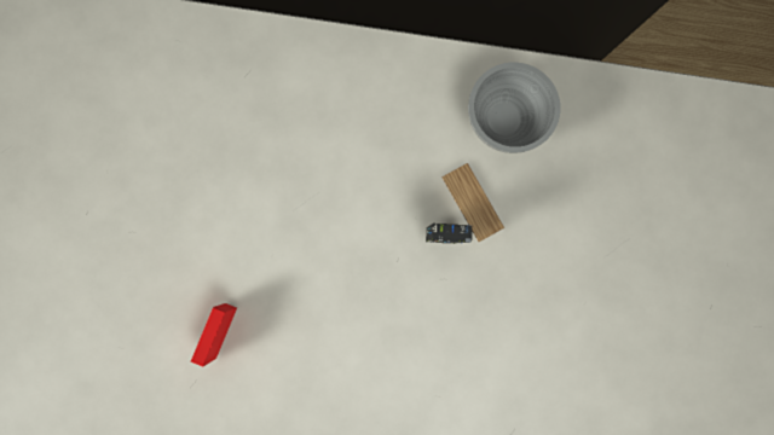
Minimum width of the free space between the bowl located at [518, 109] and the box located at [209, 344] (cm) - 27.8 cm
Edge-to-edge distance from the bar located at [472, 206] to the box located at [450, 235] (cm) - 0.9 cm
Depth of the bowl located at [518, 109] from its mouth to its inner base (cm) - 4.1 cm
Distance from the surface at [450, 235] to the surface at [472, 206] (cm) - 7.9 cm
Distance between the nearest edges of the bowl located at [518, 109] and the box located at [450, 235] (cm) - 7.7 cm
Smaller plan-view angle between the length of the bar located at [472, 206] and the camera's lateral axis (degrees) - 61 deg
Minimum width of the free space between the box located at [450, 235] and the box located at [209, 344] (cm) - 19.3 cm
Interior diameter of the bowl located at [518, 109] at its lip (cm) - 7.4 cm
